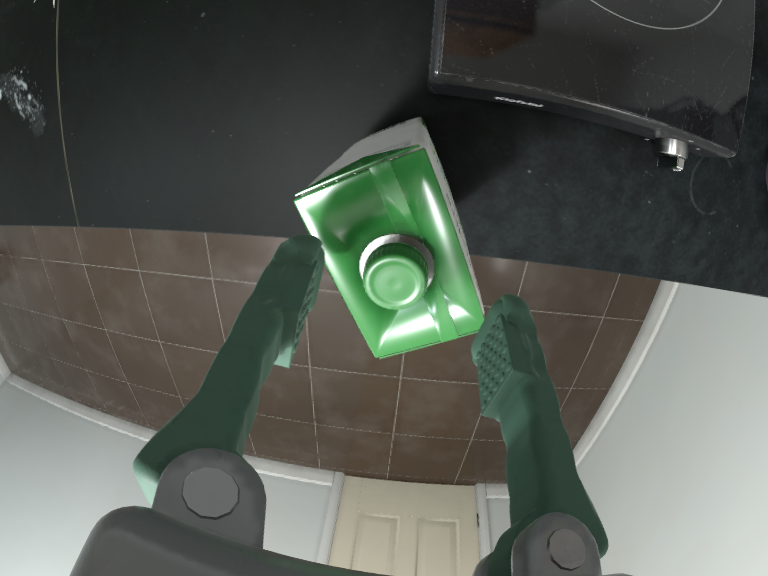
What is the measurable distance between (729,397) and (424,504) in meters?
1.648

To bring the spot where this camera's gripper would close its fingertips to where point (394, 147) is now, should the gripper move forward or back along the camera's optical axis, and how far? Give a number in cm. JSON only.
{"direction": "forward", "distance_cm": 2.8}

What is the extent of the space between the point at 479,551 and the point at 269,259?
5.911 feet

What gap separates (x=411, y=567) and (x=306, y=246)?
6.678ft

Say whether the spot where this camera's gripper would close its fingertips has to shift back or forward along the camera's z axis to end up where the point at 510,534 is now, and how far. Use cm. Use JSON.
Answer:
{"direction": "back", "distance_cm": 7.1}

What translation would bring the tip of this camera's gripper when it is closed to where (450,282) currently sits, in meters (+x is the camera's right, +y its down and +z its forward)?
(0.022, -0.007, 0.028)

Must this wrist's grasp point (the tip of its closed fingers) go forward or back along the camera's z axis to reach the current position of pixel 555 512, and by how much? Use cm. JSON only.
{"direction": "back", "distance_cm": 7.4}

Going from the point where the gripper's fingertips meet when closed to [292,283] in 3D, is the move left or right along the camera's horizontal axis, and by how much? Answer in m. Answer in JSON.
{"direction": "left", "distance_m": 0.033}

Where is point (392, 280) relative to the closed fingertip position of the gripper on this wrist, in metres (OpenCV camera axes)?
(-0.004, -0.008, 0.014)

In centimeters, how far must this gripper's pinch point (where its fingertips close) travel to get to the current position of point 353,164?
6.5

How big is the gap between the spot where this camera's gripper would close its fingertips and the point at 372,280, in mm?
20

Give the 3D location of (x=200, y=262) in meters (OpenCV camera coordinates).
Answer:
(-0.743, -0.103, 1.403)

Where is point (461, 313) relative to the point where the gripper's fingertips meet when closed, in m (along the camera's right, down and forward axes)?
(0.029, 0.007, 0.036)

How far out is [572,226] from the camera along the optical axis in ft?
1.105

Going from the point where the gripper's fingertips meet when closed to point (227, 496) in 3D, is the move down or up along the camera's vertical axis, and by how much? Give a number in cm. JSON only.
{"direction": "down", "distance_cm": 2.7}

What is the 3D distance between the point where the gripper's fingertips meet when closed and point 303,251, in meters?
0.041

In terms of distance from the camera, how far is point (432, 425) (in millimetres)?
1751

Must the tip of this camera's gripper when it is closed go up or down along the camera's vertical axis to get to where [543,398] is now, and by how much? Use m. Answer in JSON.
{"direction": "down", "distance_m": 0.025}

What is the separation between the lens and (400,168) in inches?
5.54

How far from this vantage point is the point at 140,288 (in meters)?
1.504
